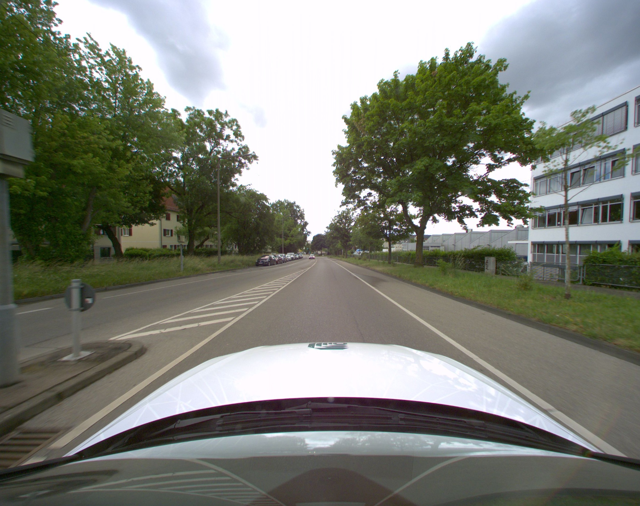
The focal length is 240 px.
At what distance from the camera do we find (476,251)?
723 inches

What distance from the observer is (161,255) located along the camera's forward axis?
30.2 metres

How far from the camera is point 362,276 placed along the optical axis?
15.8 m

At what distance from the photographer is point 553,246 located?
2781cm

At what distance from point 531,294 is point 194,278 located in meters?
18.0

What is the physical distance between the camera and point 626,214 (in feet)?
63.5

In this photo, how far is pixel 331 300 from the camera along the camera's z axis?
802 cm

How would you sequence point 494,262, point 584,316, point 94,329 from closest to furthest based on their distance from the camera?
point 584,316, point 94,329, point 494,262

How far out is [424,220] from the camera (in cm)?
1739

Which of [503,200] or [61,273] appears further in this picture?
[503,200]

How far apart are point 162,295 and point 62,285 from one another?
418 centimetres

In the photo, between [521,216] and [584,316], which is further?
[521,216]

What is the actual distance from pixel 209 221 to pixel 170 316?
26667 mm

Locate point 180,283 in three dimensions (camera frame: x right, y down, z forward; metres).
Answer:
(-8.31, 1.81, 13.77)

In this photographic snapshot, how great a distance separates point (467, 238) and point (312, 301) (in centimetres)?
8128

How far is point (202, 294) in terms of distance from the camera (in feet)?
32.4

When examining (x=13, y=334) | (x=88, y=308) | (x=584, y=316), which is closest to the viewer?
(x=13, y=334)

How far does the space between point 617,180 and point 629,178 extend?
782 millimetres

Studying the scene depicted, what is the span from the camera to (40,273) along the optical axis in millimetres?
10707

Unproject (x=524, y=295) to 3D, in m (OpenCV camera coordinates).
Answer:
(5.61, 1.23, 6.71)

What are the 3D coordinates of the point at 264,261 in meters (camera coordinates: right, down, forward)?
(-7.76, 1.19, 30.92)

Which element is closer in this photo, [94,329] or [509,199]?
[94,329]

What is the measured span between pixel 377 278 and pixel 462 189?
6.53 m
